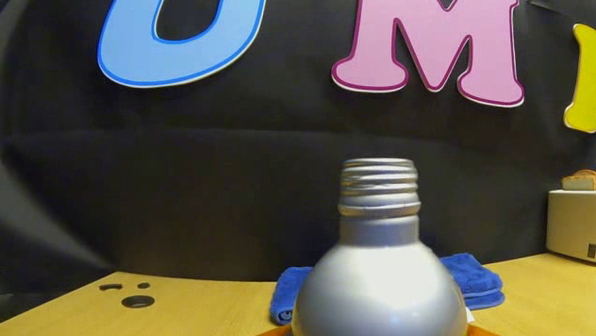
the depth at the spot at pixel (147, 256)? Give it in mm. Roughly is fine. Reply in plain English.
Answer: I'd say 480 mm.
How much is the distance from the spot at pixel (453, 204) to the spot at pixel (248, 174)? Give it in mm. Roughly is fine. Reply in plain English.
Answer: Around 336 mm.
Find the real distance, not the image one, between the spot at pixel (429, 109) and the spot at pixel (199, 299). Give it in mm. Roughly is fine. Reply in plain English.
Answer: About 489 mm apart.
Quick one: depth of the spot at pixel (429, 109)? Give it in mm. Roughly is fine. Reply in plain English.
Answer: 433 mm from the camera.
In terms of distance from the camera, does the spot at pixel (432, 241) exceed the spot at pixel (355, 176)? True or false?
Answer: True
